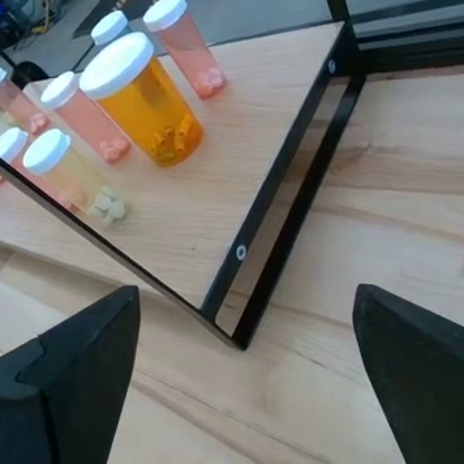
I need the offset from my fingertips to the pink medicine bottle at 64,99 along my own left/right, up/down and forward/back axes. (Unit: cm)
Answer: 8.7 to the left, 3.9 up, 15.0 forward
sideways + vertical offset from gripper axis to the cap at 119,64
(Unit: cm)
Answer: 4.9 to the left, 5.7 up
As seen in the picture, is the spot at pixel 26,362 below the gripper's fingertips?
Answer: yep
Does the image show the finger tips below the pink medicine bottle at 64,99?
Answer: yep
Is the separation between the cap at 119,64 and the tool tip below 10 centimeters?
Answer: nope
